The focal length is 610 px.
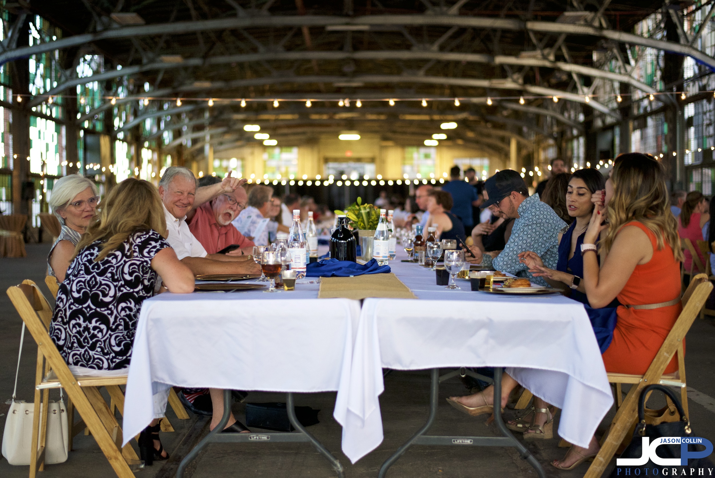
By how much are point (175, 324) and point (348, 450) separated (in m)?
0.68

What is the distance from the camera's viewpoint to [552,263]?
306 cm

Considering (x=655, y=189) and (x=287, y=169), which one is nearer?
(x=655, y=189)

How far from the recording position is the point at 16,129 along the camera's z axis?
46.8 ft

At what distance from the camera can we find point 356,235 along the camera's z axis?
4441mm

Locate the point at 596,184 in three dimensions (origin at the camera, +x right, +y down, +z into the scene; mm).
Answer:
(1109, -251, 2828)

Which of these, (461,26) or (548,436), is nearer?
(548,436)

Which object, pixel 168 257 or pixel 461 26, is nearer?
pixel 168 257

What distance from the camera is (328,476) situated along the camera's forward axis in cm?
232

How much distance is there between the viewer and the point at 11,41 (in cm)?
1167

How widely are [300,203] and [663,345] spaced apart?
7947 mm

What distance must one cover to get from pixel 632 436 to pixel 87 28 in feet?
48.7

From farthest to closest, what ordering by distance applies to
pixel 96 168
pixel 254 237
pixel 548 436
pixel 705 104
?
1. pixel 96 168
2. pixel 705 104
3. pixel 254 237
4. pixel 548 436

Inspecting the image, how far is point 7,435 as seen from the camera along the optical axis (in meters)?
2.38

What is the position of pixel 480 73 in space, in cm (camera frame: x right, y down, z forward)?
(353, -475, 1756)

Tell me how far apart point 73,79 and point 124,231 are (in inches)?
531

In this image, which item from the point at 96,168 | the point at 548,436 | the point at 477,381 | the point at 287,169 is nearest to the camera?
the point at 548,436

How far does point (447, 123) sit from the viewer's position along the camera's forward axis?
21.7 meters

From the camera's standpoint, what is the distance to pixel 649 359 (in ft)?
7.13

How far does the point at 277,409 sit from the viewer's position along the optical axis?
2.74m

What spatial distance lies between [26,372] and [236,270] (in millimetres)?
2141

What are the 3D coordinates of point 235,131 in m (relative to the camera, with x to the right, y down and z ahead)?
(-5.09, -4.47, 25.44)

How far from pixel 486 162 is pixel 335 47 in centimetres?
1310
